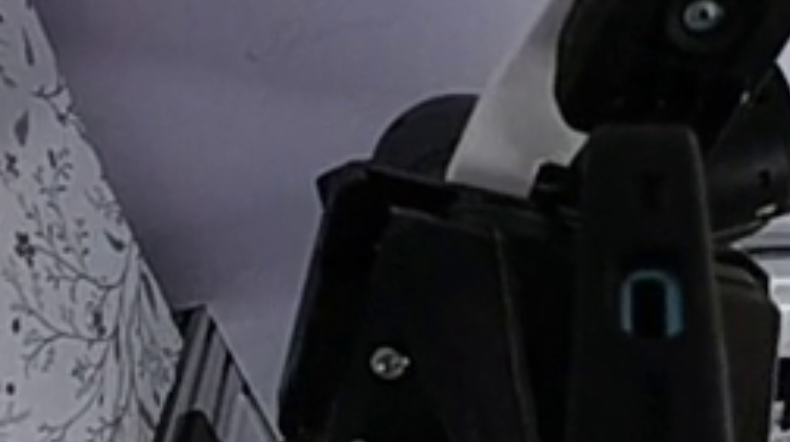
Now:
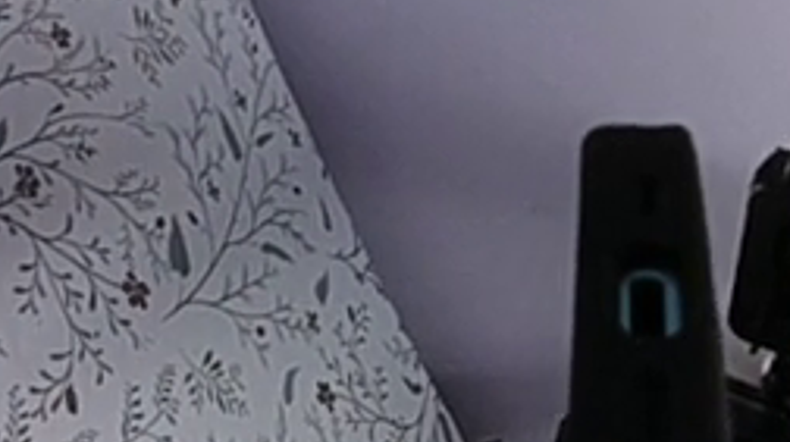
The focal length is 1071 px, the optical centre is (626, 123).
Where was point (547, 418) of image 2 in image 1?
[263, 290]
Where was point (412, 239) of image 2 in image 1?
[117, 81]
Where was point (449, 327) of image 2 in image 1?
[153, 180]
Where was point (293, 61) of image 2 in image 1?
out of view
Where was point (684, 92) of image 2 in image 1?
out of view
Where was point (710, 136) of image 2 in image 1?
out of view
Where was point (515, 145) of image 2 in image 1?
out of view
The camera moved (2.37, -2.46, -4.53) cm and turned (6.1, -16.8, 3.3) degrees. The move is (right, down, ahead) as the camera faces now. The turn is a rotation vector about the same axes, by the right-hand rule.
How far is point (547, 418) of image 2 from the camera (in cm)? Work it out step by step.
Match in image 1: (263, 290)
Lens distortion: too large to triangulate
Depth ≈ 79.2 cm
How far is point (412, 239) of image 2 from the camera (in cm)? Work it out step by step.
Match in image 1: (117, 81)
Lens distortion: too large to triangulate
Depth ≈ 76.2 cm
